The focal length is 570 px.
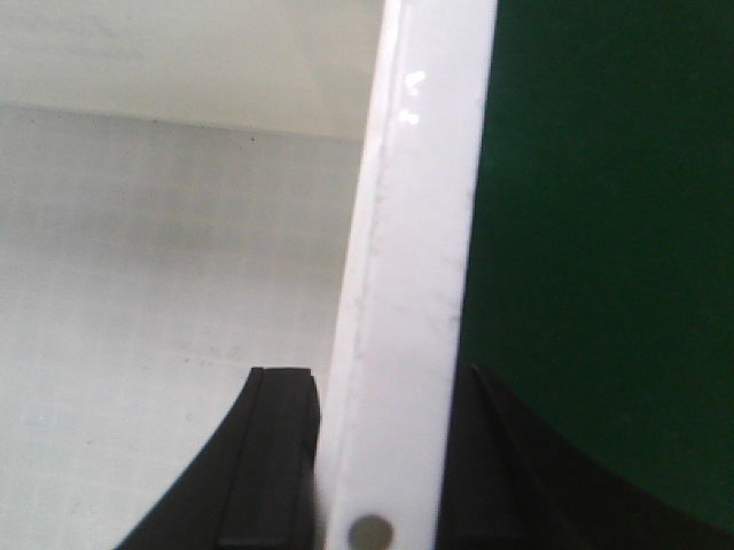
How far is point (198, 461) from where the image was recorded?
3.40 inches

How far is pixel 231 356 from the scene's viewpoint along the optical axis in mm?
303

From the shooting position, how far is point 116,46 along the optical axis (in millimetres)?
238

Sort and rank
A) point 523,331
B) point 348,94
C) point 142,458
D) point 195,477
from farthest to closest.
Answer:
point 523,331 > point 142,458 > point 348,94 > point 195,477

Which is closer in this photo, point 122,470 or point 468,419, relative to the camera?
point 468,419

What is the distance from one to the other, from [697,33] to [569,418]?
25.5 cm

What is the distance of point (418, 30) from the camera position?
0.10 metres

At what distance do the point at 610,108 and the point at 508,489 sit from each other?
1.073 feet

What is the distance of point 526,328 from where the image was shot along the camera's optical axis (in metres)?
0.34

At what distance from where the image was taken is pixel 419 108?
99 millimetres

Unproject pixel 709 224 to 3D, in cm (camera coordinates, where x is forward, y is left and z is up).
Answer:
(34.4, -20.2, 1.9)

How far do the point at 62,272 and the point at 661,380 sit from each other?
1.134 feet

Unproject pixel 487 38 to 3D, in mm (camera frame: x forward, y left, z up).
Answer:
(103, -21, 39)

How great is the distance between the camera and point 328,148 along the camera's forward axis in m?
0.31

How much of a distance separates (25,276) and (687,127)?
39.9 centimetres

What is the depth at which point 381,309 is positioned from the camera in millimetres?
92

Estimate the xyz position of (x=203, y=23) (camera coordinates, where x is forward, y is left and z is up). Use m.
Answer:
(0.212, 0.062, 0.087)

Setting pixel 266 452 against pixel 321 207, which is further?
pixel 321 207

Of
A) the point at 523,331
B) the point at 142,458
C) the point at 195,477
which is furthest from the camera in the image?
the point at 523,331

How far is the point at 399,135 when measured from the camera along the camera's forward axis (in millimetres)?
98

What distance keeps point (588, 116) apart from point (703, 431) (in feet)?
0.65

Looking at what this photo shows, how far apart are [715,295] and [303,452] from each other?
1.074ft

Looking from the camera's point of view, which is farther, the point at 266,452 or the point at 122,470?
the point at 122,470
